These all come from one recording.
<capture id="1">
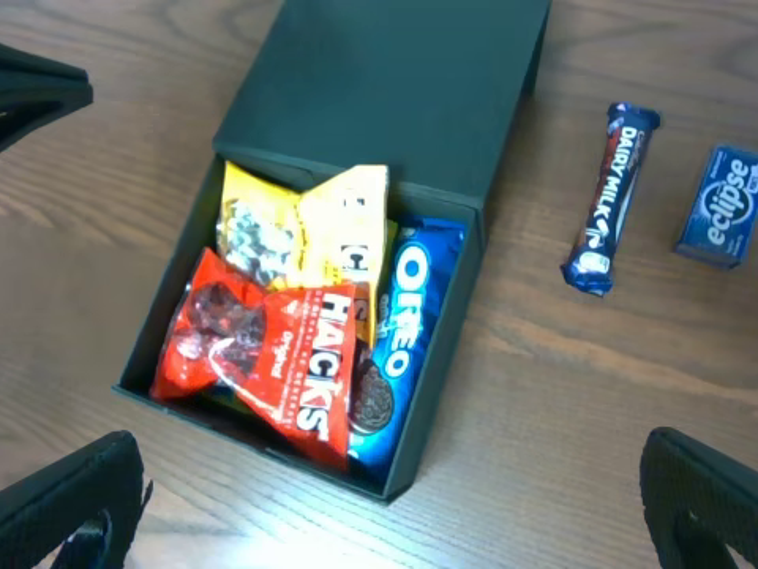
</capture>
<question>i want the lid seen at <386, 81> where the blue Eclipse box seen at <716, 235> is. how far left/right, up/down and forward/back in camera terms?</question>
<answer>Right: 21.6 centimetres, down: 10.8 centimetres and back: 1.9 centimetres</answer>
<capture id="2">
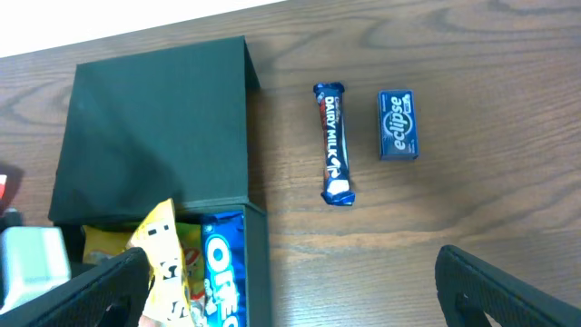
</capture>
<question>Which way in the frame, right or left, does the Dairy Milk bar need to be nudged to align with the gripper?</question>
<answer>Left</answer>
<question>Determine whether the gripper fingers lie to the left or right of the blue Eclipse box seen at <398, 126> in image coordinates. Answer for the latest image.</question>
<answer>Left</answer>
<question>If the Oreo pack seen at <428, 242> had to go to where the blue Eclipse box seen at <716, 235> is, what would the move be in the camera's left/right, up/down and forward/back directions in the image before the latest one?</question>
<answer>Right: 18.8 centimetres, up: 0.4 centimetres and back: 0.4 centimetres</answer>
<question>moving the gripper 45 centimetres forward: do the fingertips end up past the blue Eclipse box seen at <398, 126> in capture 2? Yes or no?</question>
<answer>Yes</answer>
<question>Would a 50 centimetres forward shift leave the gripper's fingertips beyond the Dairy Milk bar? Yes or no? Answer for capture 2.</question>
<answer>Yes</answer>
